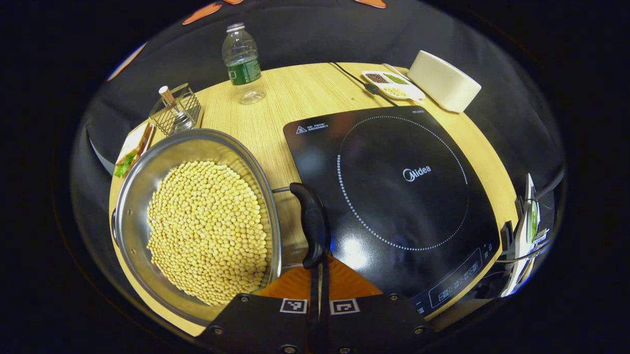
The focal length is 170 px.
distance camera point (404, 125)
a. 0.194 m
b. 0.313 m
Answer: a. 0.194 m
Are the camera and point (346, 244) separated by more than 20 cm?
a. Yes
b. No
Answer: b. No
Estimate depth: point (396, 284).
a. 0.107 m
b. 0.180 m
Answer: a. 0.107 m
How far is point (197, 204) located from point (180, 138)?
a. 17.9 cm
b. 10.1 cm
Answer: b. 10.1 cm
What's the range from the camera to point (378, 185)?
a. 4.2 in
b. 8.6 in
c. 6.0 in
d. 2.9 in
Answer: c. 6.0 in
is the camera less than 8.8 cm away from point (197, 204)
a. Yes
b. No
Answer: b. No
